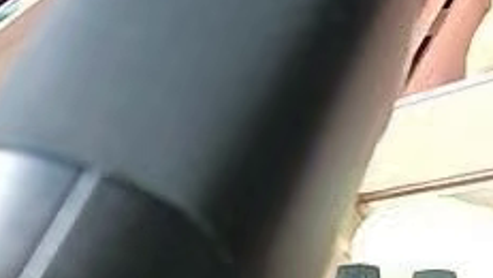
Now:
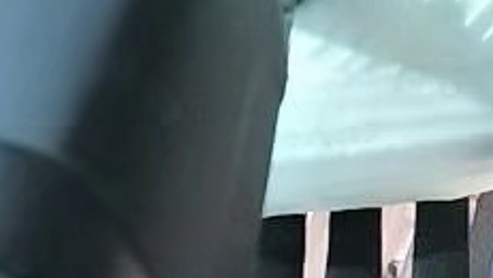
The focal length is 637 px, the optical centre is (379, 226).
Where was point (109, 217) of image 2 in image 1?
on the gripper
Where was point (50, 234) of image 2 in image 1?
on the gripper
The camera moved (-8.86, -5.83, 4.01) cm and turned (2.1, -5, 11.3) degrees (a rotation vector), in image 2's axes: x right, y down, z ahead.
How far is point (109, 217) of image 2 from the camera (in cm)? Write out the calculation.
Match in image 1: it moves with the camera, so can't triangulate
Depth by eye ≈ 4.4 cm
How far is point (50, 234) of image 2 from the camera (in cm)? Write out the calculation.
Match in image 1: it moves with the camera, so can't triangulate
Depth by eye ≈ 4.1 cm
